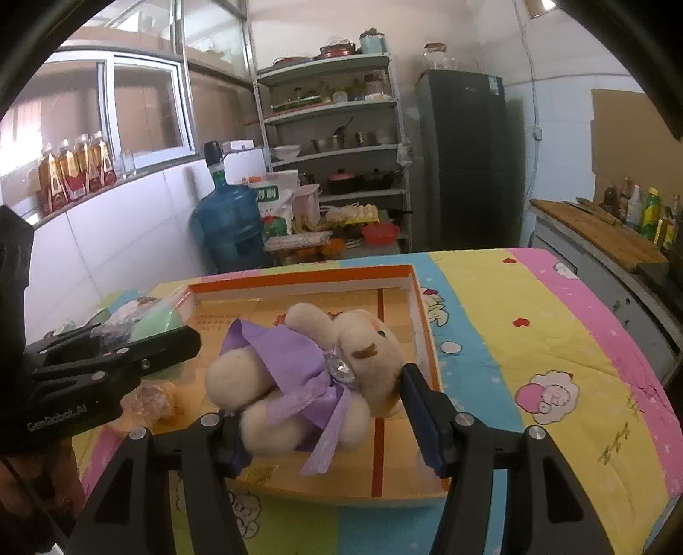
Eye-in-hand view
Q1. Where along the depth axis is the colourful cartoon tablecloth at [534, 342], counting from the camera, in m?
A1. 0.191 meters

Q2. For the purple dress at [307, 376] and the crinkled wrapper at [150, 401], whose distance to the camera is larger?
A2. the crinkled wrapper

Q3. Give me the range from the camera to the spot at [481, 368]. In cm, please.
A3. 18.5 centimeters

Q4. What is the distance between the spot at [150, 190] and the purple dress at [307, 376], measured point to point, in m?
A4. 0.941 meters

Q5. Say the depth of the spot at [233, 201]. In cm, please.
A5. 90.1 centimeters

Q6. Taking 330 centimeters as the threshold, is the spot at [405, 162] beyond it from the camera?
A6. nope

